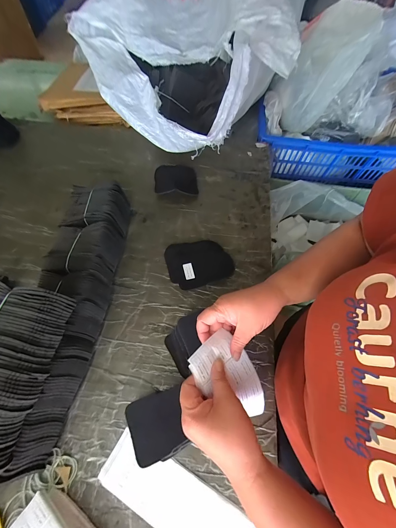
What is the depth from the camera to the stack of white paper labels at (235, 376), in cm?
33.1
